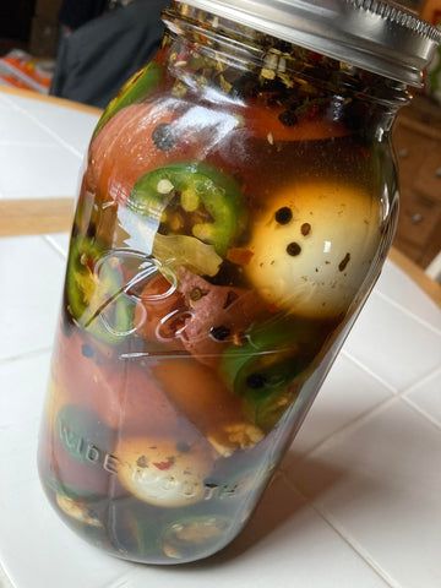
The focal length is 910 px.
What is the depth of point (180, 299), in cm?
31.0
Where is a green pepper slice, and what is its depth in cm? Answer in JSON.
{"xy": [194, 202], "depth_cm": 29.6}
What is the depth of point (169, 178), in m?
0.30
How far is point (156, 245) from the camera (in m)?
0.30
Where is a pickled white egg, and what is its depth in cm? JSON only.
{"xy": [315, 248], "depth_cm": 30.1}
